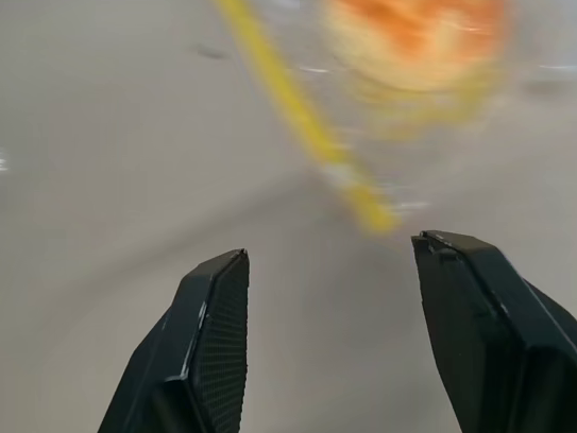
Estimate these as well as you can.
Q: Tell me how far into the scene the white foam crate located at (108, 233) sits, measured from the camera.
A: I don't see the white foam crate anywhere in the frame.
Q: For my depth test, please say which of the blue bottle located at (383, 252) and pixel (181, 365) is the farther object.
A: I can't spot any blue bottle.
Q: Need depth of pixel (424, 33) from the camera.
A: The distance from the camera to pixel (424, 33) is 202 millimeters.
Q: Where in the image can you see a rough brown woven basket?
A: I can't find the rough brown woven basket in this picture.
